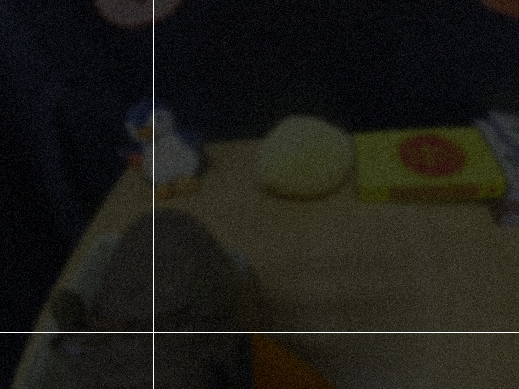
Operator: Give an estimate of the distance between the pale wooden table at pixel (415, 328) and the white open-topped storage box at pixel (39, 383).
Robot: 18.1 inches.
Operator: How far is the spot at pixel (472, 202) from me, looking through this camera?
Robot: 17.0 inches.
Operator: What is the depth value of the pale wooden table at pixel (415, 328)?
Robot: 12.1 inches.
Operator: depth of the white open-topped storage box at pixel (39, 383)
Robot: 7.1 inches.
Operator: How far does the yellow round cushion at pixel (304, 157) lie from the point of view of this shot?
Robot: 18.0 inches.
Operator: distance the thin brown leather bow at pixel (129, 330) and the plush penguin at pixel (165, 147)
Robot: 19.2 inches.
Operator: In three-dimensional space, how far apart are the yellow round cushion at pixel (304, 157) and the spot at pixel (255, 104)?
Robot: 13.1 inches.
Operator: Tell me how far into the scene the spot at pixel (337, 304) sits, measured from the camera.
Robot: 14.3 inches.
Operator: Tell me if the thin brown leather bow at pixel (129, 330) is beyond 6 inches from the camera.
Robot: No.
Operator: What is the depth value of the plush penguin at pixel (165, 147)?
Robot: 21.5 inches.
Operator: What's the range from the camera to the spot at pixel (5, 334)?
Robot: 19.8 inches.
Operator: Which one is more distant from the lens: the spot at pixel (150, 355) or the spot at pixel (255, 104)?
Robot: The spot at pixel (255, 104).
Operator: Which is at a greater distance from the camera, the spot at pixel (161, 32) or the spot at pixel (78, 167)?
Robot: The spot at pixel (78, 167).
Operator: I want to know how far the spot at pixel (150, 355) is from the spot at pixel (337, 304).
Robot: 12.7 inches.
